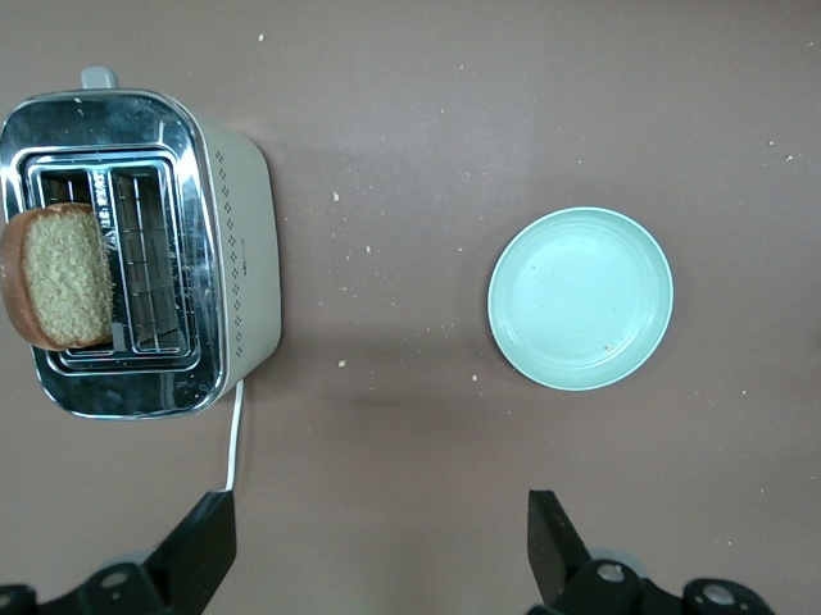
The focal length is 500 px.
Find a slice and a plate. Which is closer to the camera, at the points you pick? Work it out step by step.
Slice: at (55, 276), depth ≈ 34.4 cm
Plate: at (580, 295), depth ≈ 54.1 cm
Comparison: 34.4 < 54.1
Closer: slice
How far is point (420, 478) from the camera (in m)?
0.585
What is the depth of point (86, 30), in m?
0.506
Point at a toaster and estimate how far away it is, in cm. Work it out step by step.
Location: (175, 185)
Opposite edges: (124, 89), (163, 416)
Size in the image = √((163 - 124)² + (416 - 89)²) = 329 px
Real size ≈ 24.1 cm
Depth = focal length × real size / size in the image = 500 × 24.1 / 329 = 36.6 cm
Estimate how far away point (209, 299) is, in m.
0.371
